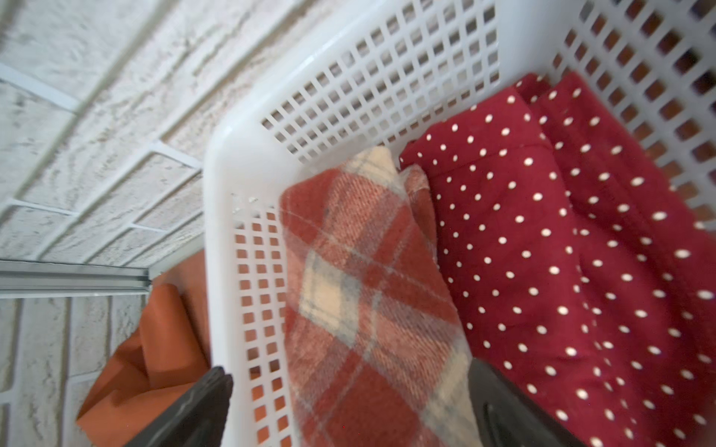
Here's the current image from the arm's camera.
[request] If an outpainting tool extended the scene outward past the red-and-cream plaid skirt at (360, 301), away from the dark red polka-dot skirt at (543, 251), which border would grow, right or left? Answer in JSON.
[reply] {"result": "left"}
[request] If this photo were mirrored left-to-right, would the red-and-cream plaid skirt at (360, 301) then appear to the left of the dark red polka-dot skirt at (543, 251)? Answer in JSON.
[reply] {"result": "no"}
